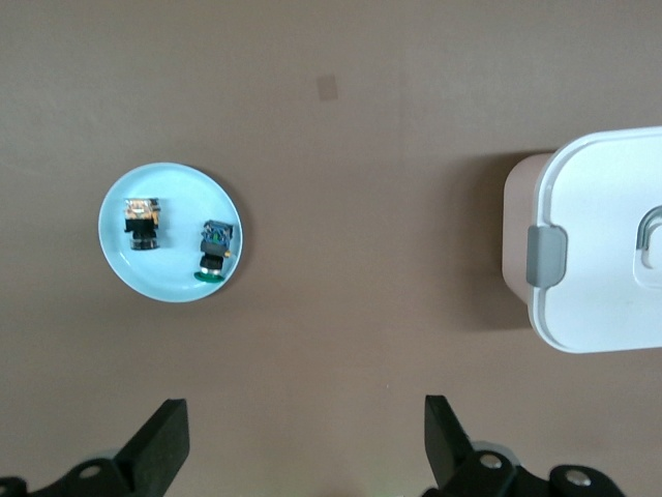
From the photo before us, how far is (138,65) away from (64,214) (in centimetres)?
21.8

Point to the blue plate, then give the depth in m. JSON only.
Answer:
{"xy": [166, 285], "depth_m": 0.556}

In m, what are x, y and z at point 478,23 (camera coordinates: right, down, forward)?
(0.180, -0.286, 0.495)

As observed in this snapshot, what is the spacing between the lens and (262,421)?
617mm

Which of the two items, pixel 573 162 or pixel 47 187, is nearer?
pixel 573 162

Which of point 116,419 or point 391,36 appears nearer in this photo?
point 391,36

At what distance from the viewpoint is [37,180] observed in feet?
1.698

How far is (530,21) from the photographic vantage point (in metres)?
0.497

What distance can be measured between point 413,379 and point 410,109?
1.282 ft

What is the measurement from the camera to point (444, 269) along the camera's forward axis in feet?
1.871

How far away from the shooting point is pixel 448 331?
23.40 inches

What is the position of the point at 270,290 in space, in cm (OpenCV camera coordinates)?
(-9.0, 5.3, 56.7)

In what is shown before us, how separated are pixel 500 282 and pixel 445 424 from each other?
0.498 meters

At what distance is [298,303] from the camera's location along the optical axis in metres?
0.574

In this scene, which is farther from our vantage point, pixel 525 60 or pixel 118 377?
pixel 118 377

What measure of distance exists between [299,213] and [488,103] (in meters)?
0.287

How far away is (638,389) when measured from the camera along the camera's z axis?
632mm

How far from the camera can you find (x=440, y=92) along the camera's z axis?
513 mm
